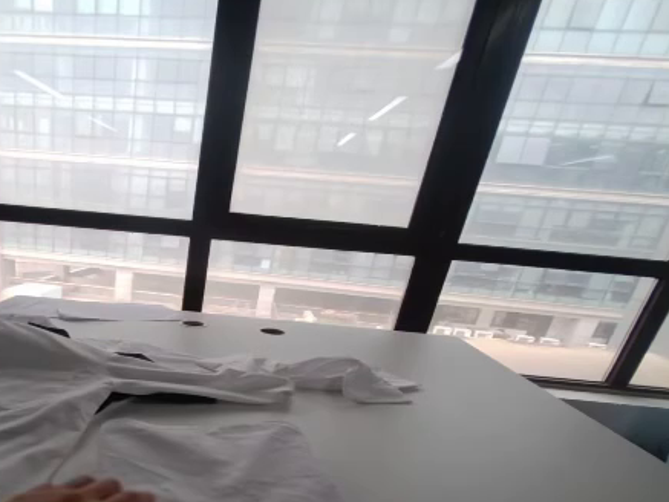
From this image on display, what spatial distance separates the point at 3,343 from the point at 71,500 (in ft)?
1.726

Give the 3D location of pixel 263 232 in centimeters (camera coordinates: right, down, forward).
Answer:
(-25.9, -8.9, 180.8)

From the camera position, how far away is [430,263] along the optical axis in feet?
6.302

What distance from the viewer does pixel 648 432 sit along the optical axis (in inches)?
78.07

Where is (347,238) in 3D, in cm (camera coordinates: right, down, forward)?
(3.4, -5.0, 184.9)

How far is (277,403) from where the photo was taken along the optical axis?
2.328 feet

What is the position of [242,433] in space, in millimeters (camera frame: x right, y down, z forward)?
(-100, 278, 520)

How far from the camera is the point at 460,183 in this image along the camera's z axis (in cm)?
192.5

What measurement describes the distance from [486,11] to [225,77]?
2.783 feet

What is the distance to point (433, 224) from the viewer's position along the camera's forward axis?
1.911 m

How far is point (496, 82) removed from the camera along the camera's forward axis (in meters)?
1.902

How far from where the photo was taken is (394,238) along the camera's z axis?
6.350ft

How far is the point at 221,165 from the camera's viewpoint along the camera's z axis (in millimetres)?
1707

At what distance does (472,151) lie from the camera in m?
1.921
